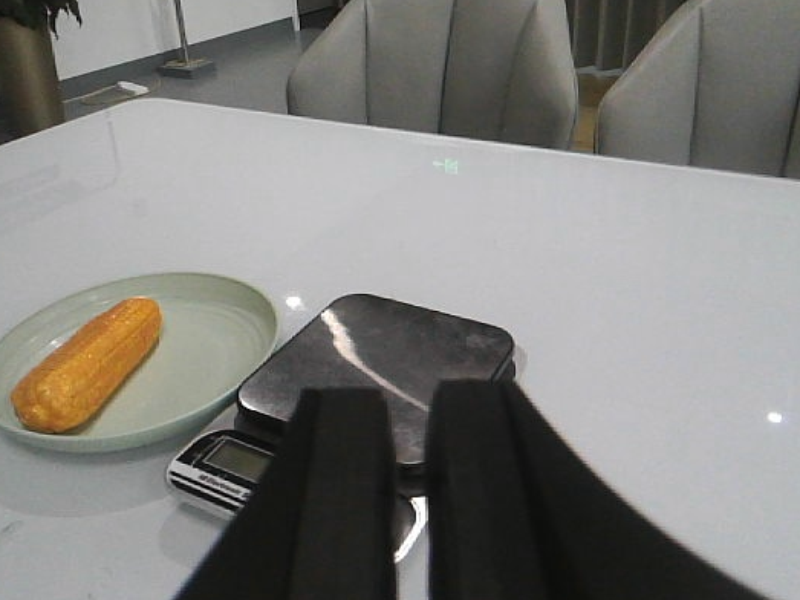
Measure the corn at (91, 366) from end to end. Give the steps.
True span: about 12.1 cm
Edges: (24, 425), (158, 309)
Span in the image = sqrt((158 - 24)^2 + (425 - 309)^2) = 177 px
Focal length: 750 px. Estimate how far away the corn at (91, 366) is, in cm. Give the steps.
Distance from the camera = focal length * true span / span in the image = 750 * 12.1 / 177 = 51.3 cm
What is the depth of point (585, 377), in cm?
50.9
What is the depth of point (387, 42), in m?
1.28
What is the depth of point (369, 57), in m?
1.29
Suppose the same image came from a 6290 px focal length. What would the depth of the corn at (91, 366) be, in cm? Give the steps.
Distance from the camera = focal length * true span / span in the image = 6290 * 12.1 / 177 = 430.0 cm
